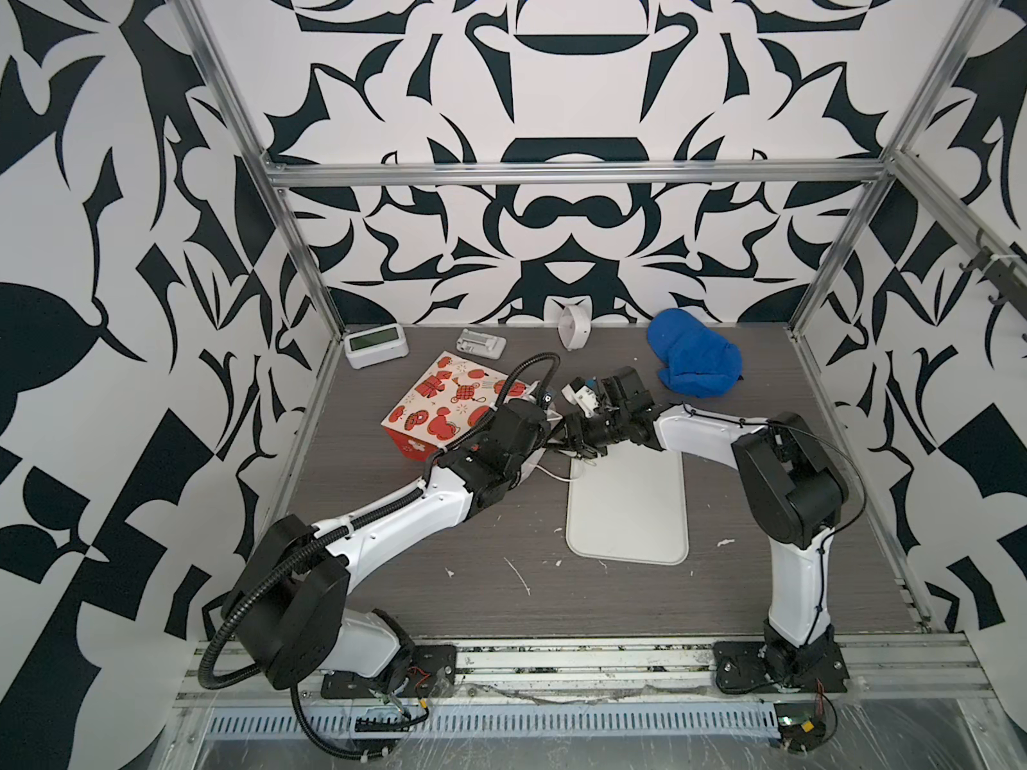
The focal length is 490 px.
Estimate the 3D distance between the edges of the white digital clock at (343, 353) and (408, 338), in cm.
14.9
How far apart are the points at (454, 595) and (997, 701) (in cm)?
84.8
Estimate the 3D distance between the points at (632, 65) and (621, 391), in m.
0.552
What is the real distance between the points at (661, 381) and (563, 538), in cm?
43.4
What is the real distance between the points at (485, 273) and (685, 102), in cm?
54.1
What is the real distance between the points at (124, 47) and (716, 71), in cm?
87.9
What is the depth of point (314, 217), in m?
1.044
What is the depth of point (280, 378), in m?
1.014
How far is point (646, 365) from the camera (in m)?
1.145
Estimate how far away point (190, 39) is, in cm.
76.0
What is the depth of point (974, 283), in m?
0.765
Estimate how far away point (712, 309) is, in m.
1.248
